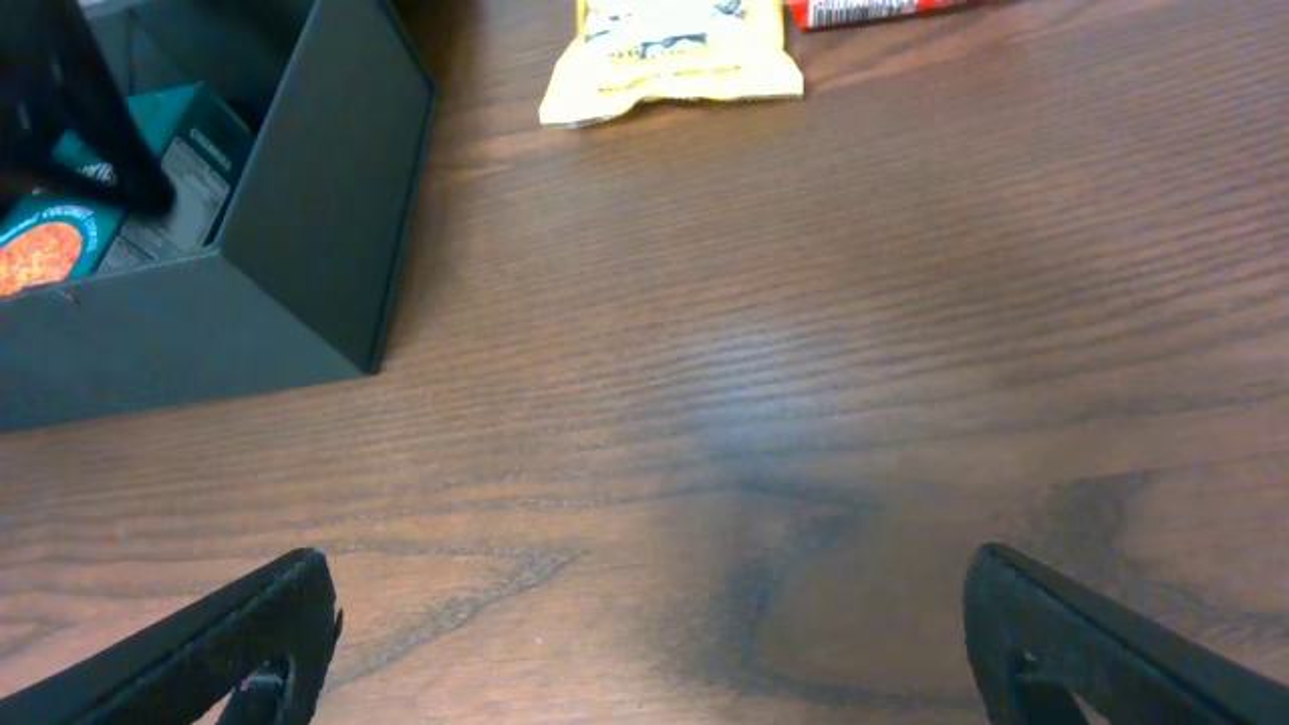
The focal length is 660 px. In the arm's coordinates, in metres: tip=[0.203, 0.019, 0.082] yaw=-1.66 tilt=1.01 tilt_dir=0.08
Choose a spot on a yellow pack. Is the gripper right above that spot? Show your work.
Yellow pack: pixel (659, 49)
Spot straight below the gripper: (728, 676)
Gap right in the image ≈ -0.010 m
Gap up in the image ≈ 0.237 m
Image right, in the arm's axes = (cos(yaw), sin(yaw)) = (cos(-1.66), sin(-1.66)) = (-0.089, -0.996)
Image up, in the arm's axes = (-sin(yaw), cos(yaw)) = (0.996, -0.089)
Move = gap right × image right + gap up × image up = -0.010 × (-0.089, -0.996) + 0.237 × (0.996, -0.089) = (0.237, -0.011) m
New position = tip + move = (0.203, 0.019) + (0.237, -0.011) = (0.440, 0.008) m
Length of the move = √(0.237² + (-0.011)²) = 0.237 m
Lined up (within 0.02 m)? 0.237 ≥ 0.02, so no
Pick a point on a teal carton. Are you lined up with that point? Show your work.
Teal carton: pixel (69, 238)
Spot straight below the gripper: (728, 676)
Gap right in the image ≈ -0.265 m
Gap up in the image ≈ 0.169 m
Image right, in the arm's axes = (cos(yaw), sin(yaw)) = (cos(-1.66), sin(-1.66)) = (-0.089, -0.996)
Image up, in the arm's axes = (-sin(yaw), cos(yaw)) = (0.996, -0.089)
Move = gap right × image right + gap up × image up = -0.265 × (-0.089, -0.996) + 0.169 × (0.996, -0.089) = (0.192, 0.249) m
New position = tip + move = (0.203, 0.019) + (0.192, 0.249) = (0.395, 0.268) m
Length of the move = √(0.192² + 0.249²) = 0.314 m
Lined up (within 0.02 m)? 0.314 ≥ 0.02, so no
